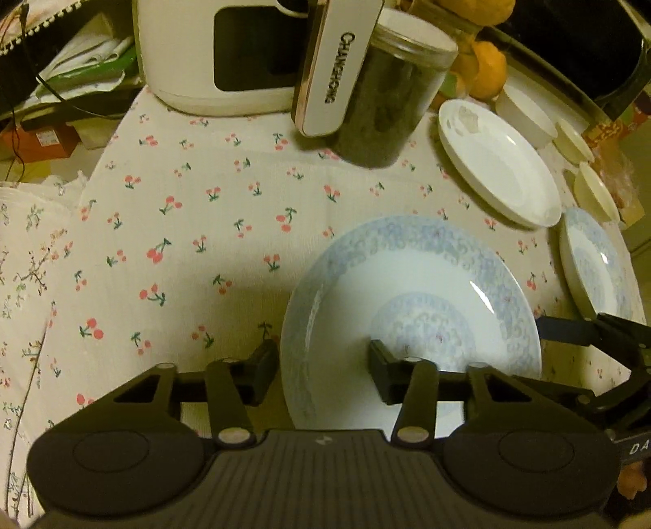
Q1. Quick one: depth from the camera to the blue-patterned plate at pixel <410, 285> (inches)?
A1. It's 6.8 inches away.

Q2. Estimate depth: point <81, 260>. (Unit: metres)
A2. About 0.139 metres from the camera.

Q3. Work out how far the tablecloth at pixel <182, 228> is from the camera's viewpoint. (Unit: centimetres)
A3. Roughly 16.3 centimetres from the viewpoint.

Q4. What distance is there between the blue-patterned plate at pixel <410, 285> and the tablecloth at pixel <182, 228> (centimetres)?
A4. Estimated: 13.9 centimetres.

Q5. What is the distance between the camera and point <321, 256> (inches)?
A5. I'd say 5.7 inches.

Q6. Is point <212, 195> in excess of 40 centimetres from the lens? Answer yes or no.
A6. No

